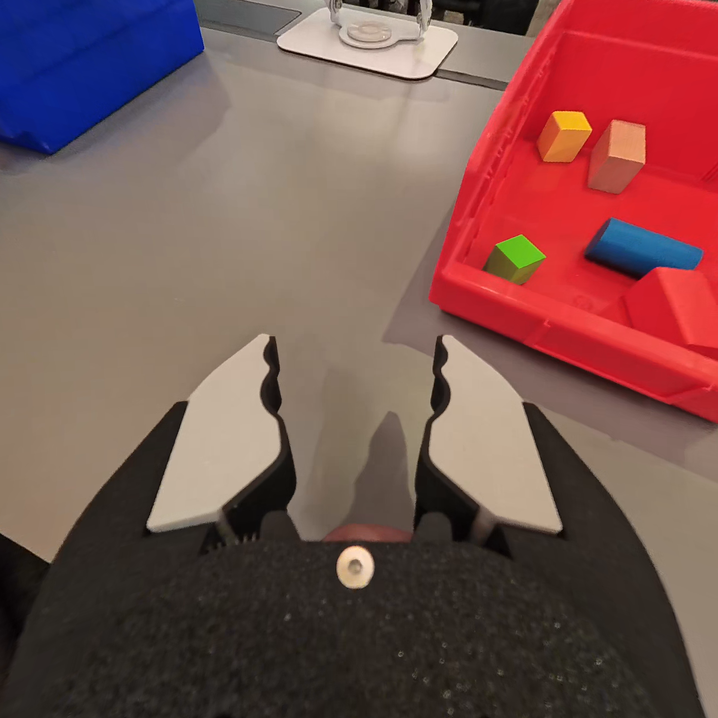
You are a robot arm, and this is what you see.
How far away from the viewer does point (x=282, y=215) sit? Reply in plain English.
Somewhere near 26.6 cm.
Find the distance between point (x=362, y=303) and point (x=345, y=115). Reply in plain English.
I'd say 26.3 cm.
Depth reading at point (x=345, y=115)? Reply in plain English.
Its depth is about 34.2 cm.
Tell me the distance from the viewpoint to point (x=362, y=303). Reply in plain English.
That's 22.4 cm.
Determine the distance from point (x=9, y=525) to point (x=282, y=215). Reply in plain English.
The distance is about 26.5 cm.
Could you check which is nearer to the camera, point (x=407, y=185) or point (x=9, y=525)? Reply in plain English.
Point (x=9, y=525), by the look of it.
